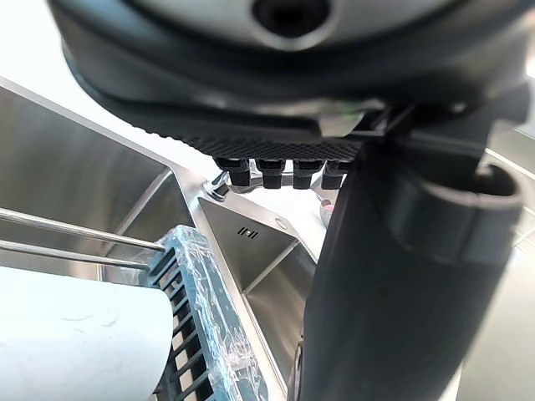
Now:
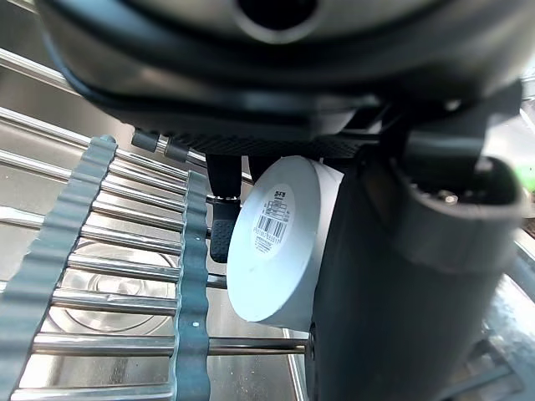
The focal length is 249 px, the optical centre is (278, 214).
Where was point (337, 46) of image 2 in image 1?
on the gripper
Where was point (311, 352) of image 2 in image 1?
on the gripper
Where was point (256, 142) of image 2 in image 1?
on the gripper
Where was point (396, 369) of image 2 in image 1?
on the gripper
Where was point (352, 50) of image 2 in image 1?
on the gripper
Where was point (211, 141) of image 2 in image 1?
on the gripper
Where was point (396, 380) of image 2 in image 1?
on the gripper
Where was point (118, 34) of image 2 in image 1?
on the gripper
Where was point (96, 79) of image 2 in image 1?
on the gripper
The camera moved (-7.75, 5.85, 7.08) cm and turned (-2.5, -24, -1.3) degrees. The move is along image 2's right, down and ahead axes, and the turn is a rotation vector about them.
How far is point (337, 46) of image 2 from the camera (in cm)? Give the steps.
Match in image 1: it moves with the camera, so can't triangulate
Depth ≈ 4.1 cm
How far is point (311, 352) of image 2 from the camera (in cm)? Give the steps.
Match in image 1: it moves with the camera, so can't triangulate
Depth ≈ 7.3 cm
